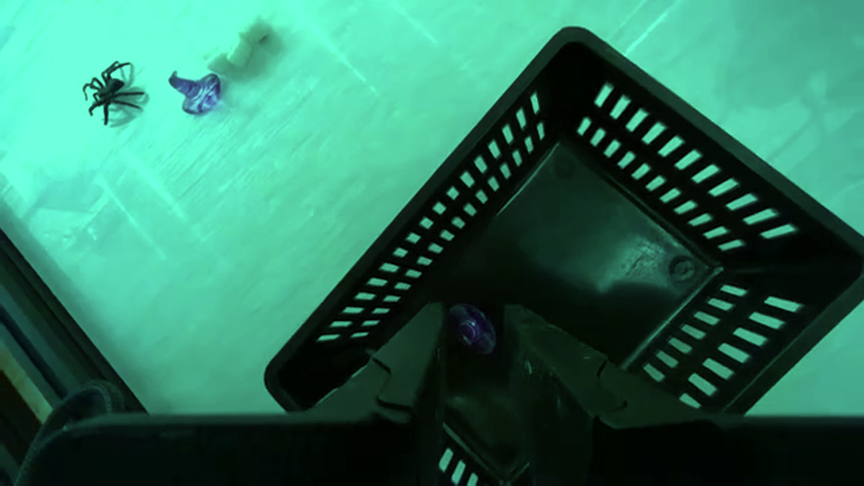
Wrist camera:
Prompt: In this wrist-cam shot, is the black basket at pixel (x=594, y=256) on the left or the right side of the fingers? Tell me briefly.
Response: Right, no doubt.

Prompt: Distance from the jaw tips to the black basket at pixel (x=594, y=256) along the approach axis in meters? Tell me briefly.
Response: Still 0.070 metres.

